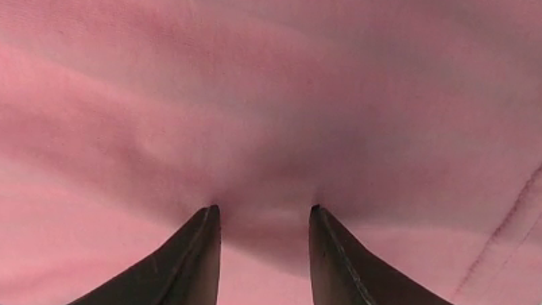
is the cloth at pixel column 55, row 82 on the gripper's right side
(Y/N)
N
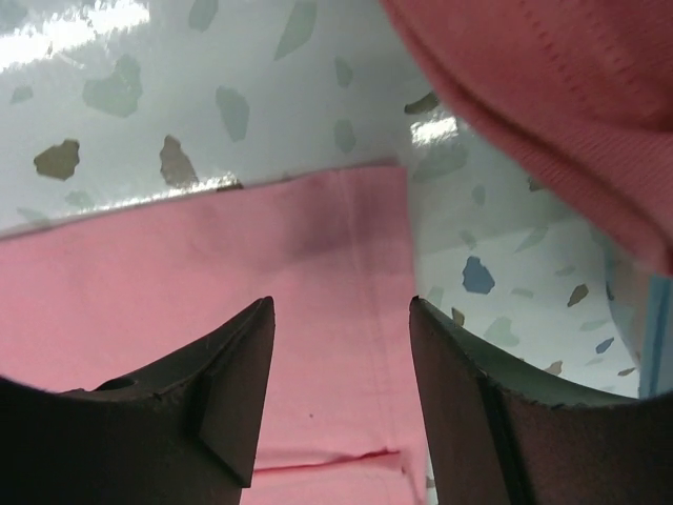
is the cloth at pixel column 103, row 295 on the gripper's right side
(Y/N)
N
